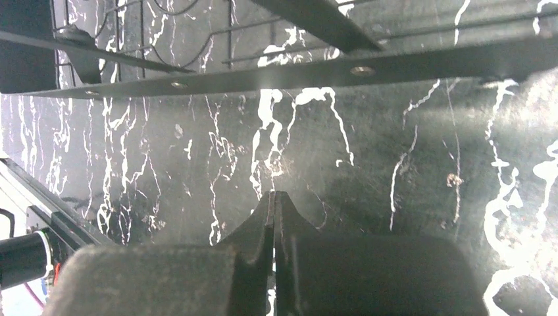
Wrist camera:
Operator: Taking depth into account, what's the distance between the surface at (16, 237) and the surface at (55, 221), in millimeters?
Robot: Approximately 43 millimeters.
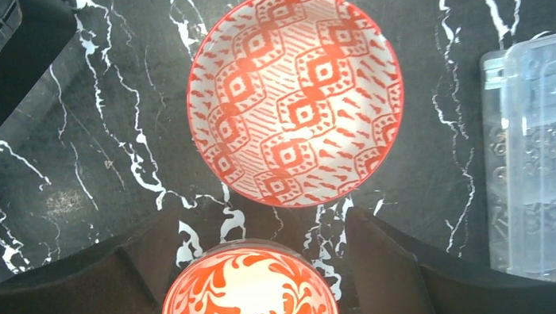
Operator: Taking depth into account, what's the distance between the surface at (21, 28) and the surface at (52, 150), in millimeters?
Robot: Approximately 110 millimeters.
